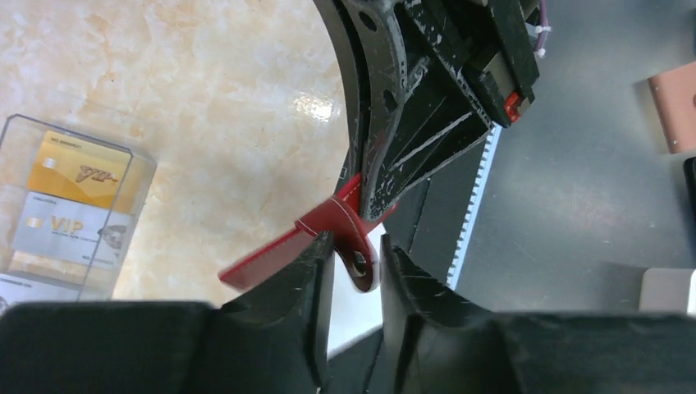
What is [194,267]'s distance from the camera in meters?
0.36

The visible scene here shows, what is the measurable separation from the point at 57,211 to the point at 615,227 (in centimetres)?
62.5

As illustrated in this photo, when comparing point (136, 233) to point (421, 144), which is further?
point (136, 233)

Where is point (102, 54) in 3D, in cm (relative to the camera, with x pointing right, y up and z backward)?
(-25.0, 14.1, -34.8)

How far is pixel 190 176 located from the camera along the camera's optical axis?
36.0 centimetres

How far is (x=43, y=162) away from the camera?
316mm

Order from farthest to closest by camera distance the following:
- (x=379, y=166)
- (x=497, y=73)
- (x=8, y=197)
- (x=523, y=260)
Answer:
(x=523, y=260)
(x=8, y=197)
(x=379, y=166)
(x=497, y=73)

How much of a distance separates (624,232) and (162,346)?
560 mm

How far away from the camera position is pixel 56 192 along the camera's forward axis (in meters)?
0.32

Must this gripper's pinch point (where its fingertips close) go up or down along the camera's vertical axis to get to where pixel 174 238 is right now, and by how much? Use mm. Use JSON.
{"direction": "down", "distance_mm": 22}

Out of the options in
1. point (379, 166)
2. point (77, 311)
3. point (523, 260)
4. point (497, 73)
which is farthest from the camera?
point (523, 260)

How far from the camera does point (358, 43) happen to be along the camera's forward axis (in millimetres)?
135

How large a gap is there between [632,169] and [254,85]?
0.48 meters

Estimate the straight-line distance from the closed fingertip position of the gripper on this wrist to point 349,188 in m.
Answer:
0.04

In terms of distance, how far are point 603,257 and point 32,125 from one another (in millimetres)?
650

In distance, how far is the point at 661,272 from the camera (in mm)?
434

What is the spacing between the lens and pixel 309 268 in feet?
0.33

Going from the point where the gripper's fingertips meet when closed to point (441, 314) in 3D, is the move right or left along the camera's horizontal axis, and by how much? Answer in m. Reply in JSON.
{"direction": "right", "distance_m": 0.017}

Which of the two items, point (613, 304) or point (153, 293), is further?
point (613, 304)

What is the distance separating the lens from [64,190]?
31.9 centimetres

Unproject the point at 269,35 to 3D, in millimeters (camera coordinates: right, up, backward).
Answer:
(-91, 174, -380)

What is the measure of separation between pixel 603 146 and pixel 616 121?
3.9 cm

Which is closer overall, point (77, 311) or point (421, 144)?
point (77, 311)

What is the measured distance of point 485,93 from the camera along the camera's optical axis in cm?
14.0

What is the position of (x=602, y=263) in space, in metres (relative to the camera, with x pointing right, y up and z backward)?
(0.316, -0.085, -0.445)

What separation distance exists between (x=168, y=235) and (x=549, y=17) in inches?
20.32

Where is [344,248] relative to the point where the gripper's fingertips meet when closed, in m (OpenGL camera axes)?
(-0.004, -0.004, -0.016)
